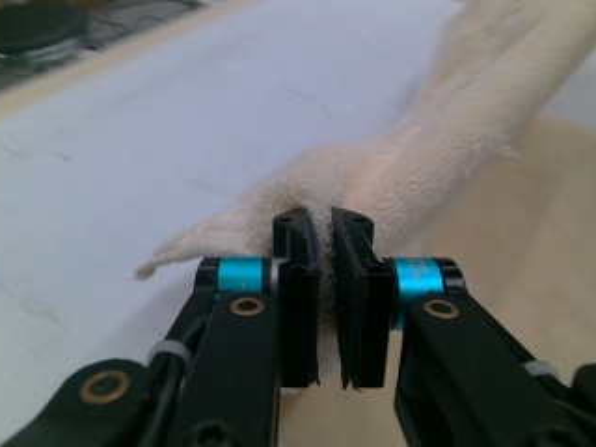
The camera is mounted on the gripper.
Tell me how far into the scene pixel column 58, row 341 sits, measured from the camera. (in centimeters) No need to be exact.

Depth: 20 cm.

How far is pixel column 572, row 157 from me, looking through this camera? (in centimeters) No need to be exact.

I'd estimate 33 cm.

Does the camera see pixel column 589, row 222 at a greater distance than pixel column 567, row 97? Reply YES or NO.

NO

which one closer to camera, pixel column 243, row 334 or pixel column 6, row 252?

pixel column 243, row 334

I need to know if pixel column 64, row 228 is closer than 44 cm to the camera. Reply YES or NO.

YES

If I drew a straight line from pixel column 567, row 97 to pixel column 572, row 157, how long would it be? (in centimeters) No need to be exact.

10 cm

Work out how far pixel column 243, row 334 is from pixel column 64, row 228. (in centimeters) No need to be exact.

They're about 24 cm apart.

If you stretched a string from pixel column 6, row 252 straight to pixel column 58, row 341, how long would it be? (in centimeters) No need to be exact.

8 cm or so.

